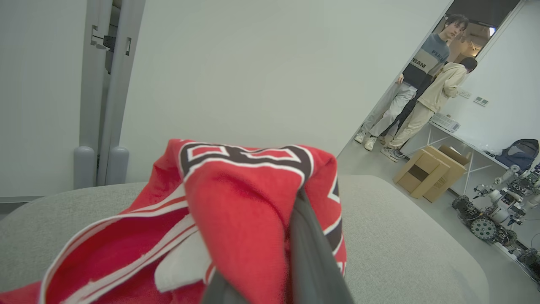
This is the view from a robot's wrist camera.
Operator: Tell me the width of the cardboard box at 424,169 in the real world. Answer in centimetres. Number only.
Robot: 45.1
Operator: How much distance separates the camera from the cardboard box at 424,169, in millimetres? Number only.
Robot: 2201
